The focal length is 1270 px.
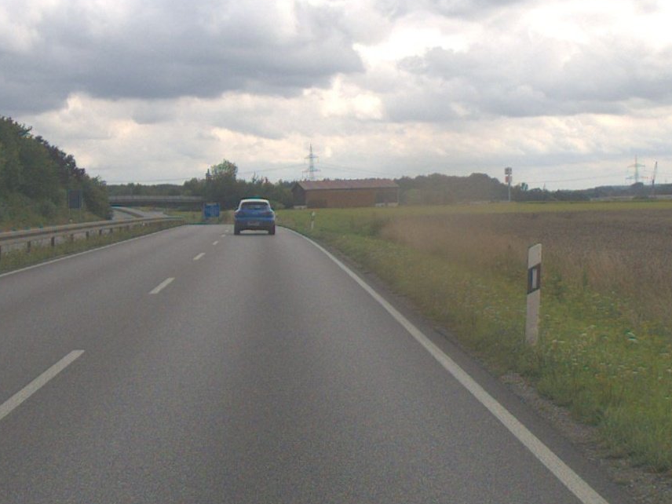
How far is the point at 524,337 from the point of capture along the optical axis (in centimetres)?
1264

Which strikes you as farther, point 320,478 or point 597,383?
point 597,383

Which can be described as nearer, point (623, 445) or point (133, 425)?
point (623, 445)

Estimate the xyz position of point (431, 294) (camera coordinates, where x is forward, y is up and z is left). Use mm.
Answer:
(18836, -590, -1411)

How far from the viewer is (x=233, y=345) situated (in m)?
13.1

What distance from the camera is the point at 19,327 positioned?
1486 centimetres

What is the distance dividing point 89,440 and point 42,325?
7.53 meters

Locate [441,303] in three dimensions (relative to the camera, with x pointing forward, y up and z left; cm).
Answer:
(1677, -64, -139)

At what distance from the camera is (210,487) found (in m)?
6.70

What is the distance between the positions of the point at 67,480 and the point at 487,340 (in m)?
7.06

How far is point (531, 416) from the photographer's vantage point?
352 inches

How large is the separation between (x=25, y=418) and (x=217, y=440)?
59.5 inches

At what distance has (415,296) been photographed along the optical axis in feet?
65.2

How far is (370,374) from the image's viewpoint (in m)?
11.0

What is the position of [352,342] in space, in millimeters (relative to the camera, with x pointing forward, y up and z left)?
(13456, -911, -176)

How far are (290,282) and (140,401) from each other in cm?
1334

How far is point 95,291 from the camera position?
20642mm

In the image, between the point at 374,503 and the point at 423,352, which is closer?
the point at 374,503

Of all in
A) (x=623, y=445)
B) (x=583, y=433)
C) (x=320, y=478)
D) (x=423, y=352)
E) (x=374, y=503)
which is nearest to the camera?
(x=374, y=503)

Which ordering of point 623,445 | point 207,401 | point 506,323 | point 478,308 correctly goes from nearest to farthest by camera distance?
point 623,445 → point 207,401 → point 506,323 → point 478,308

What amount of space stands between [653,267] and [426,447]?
14.7 metres

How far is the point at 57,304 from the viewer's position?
18.4 m

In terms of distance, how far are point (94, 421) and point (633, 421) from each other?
359 centimetres
